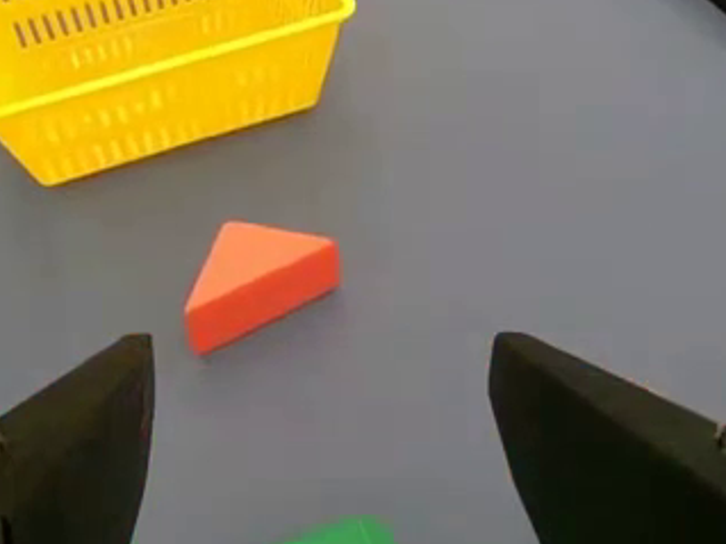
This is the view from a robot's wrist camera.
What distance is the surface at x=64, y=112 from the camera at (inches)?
10.1 in
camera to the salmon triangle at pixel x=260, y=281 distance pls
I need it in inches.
9.6 in
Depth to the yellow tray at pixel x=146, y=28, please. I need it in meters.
0.344 m
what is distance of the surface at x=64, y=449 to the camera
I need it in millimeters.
67 mm
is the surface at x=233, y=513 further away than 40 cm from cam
no
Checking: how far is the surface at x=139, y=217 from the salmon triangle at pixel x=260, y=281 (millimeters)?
75 mm
